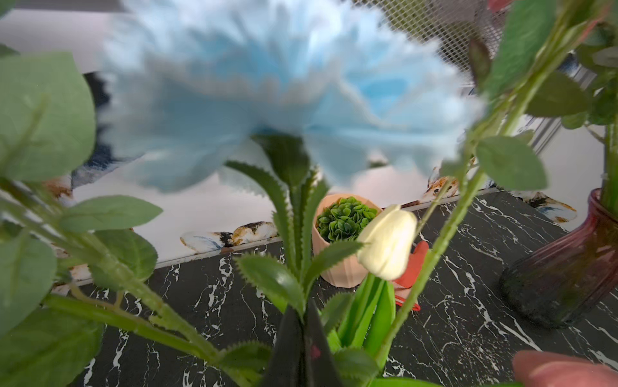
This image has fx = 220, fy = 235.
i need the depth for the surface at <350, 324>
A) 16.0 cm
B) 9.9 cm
A) 16.0 cm
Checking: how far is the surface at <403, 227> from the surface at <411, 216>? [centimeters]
0.8 cm
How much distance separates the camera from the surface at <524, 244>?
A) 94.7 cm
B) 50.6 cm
B) 50.6 cm
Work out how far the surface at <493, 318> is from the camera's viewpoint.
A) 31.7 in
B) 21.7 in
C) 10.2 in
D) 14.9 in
D) 14.9 in
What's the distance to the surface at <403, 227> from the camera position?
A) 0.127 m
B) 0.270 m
A) 0.127 m
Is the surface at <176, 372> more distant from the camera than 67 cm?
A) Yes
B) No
B) No
